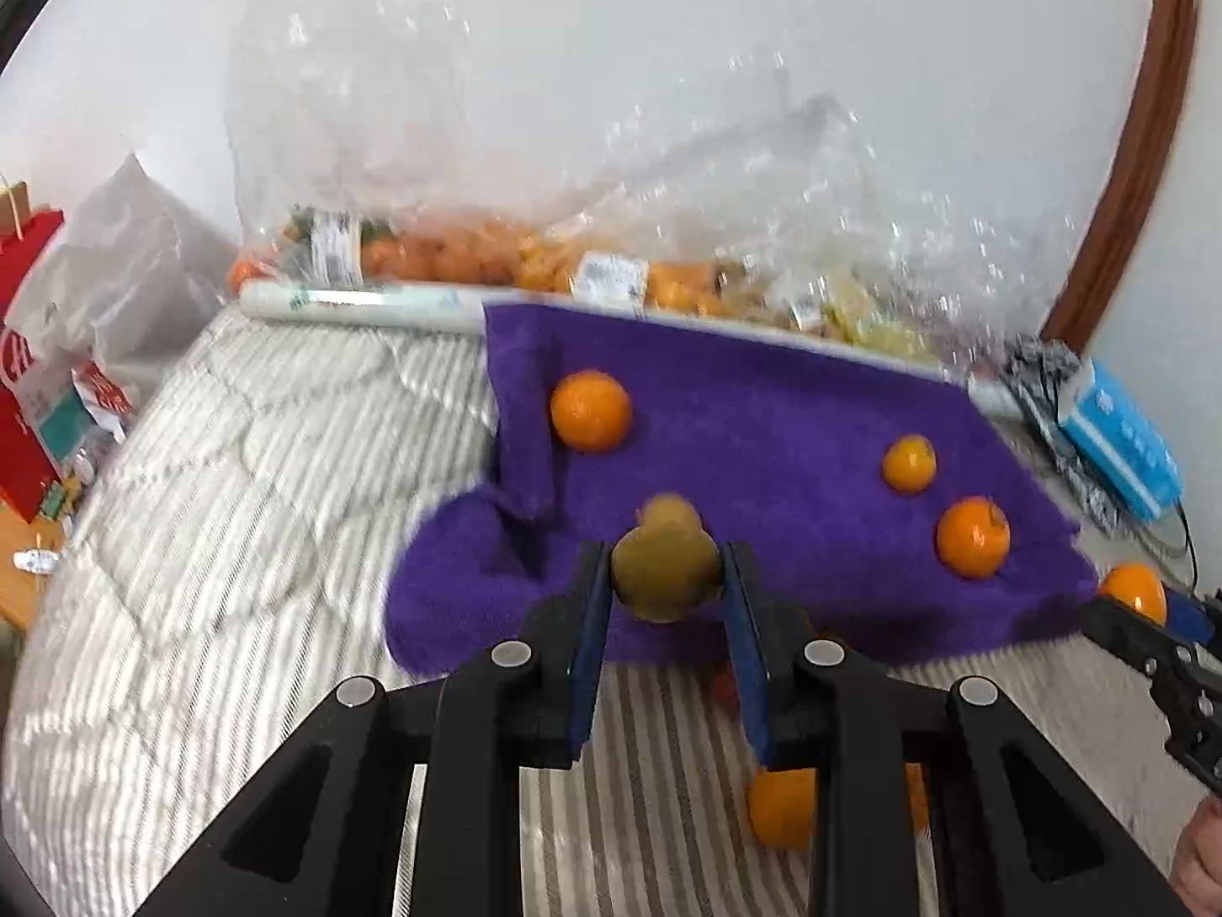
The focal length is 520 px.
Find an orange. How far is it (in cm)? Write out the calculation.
Location: (591, 407)
Edge pixels: (550, 411), (632, 411)
Span in pixels = 632 - 550 = 82 px
Physical span ≈ 4.1 cm
Distance = focal length * physical span / span in pixels = 520 * 4.1 / 82 = 26.0 cm
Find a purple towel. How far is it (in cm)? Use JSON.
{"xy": [773, 437], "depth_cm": 31.1}
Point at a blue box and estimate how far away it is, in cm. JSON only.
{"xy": [1105, 426], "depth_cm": 34.3}
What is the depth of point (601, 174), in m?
0.376
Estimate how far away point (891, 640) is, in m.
0.191
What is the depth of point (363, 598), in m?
0.177
